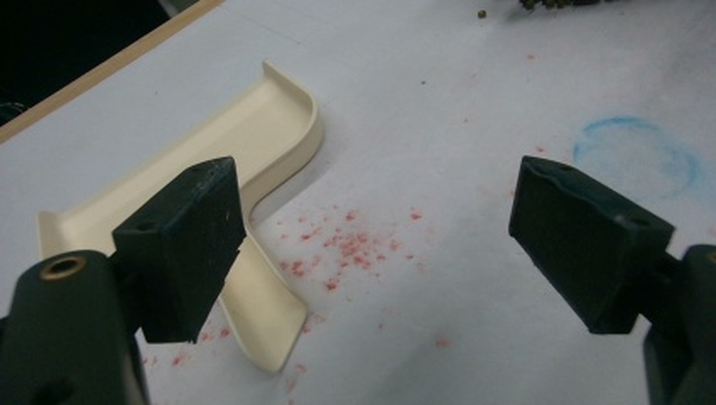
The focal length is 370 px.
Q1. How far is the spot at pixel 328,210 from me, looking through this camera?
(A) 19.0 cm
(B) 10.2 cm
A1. (A)

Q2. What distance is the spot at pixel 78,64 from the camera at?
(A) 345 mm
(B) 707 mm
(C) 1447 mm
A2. (C)

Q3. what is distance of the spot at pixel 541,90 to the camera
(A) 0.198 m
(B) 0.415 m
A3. (A)

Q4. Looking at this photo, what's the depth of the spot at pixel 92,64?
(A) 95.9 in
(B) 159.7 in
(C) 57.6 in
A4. (C)

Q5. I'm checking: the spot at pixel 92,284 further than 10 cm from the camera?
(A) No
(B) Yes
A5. (A)

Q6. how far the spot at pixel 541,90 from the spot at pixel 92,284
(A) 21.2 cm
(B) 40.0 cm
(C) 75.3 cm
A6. (A)

